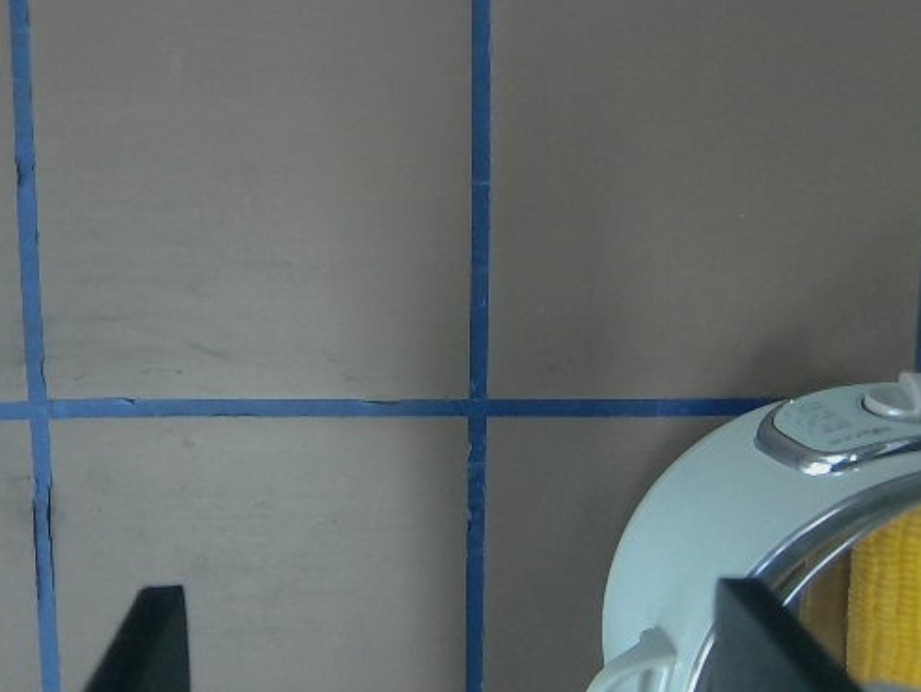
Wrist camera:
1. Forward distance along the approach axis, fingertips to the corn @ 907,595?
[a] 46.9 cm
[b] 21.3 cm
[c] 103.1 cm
[b]
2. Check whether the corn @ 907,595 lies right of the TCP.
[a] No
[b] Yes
[b]
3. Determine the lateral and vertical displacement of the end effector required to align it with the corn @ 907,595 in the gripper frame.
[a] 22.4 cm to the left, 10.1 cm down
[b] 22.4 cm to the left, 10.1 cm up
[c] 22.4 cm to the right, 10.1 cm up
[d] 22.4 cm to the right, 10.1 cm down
[d]
